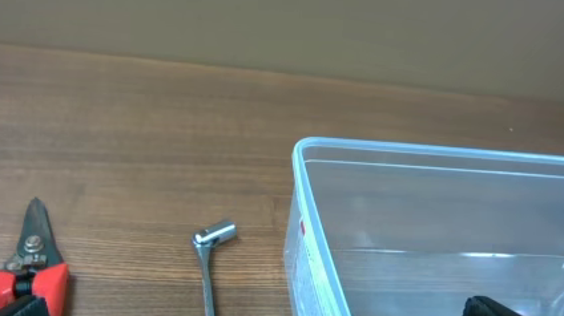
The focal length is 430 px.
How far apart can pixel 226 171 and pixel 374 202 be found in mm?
149

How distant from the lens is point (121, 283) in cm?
28.4

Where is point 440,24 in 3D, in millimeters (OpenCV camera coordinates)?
(221, -187, 616)

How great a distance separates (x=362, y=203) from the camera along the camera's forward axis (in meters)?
0.32

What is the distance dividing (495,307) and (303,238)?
0.16 metres

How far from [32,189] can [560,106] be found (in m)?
0.76

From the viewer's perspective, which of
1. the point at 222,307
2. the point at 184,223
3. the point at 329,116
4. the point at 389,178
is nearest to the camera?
the point at 222,307

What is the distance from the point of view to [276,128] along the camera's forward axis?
1.613 ft

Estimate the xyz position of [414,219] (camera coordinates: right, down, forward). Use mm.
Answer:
(102, 48, 340)

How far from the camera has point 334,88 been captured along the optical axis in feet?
2.00

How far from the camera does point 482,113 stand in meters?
0.63

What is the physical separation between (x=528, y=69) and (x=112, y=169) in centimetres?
62.3

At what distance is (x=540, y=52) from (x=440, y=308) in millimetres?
513

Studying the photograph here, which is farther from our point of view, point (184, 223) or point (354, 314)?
point (184, 223)

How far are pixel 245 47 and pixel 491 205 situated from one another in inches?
15.14

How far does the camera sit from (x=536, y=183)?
13.33 inches

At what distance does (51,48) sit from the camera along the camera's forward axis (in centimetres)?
56.1

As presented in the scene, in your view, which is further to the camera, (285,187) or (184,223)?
(285,187)

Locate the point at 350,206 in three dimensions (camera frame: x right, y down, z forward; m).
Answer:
(0.050, 0.036, 0.321)

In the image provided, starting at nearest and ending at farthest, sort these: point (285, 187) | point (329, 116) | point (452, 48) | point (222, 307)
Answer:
point (222, 307) → point (285, 187) → point (329, 116) → point (452, 48)

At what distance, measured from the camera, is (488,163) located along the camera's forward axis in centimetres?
32.1

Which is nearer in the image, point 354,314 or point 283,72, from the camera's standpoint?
point 354,314

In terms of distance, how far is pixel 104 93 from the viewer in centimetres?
48.8
